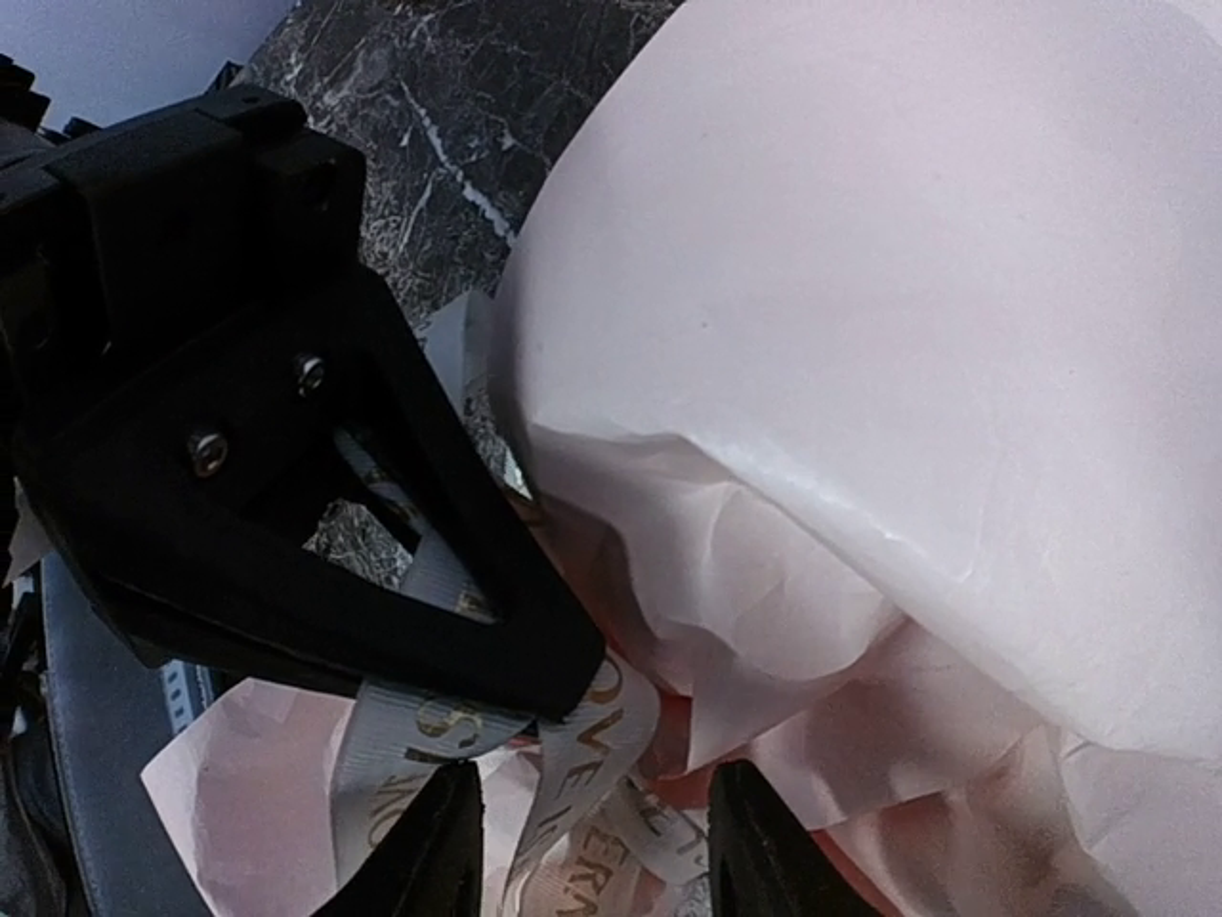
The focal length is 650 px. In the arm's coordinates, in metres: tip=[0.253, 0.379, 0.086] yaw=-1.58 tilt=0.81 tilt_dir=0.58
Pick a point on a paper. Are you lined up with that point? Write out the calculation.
Paper: pixel (915, 289)
Spot straight below the gripper: (626, 776)
Gap right in the picture ≈ 0.052 m
Gap up in the picture ≈ 0.060 m
Picture right, in the arm's axes = (cos(yaw), sin(yaw)) = (cos(-1.58), sin(-1.58)) = (-0.009, -1.000)
Picture up, in the arm's axes = (-sin(yaw), cos(yaw)) = (1.000, -0.009)
Move = gap right × picture right + gap up × picture up = 0.052 × (-0.009, -1.000) + 0.060 × (1.000, -0.009) = (0.060, -0.053) m
New position = tip + move = (0.253, 0.379) + (0.060, -0.053) = (0.313, 0.326) m
Length of the move = √(0.060² + (-0.053)²) = 0.080 m
Lined up (within 0.02 m)? 0.080 ≥ 0.02, so no
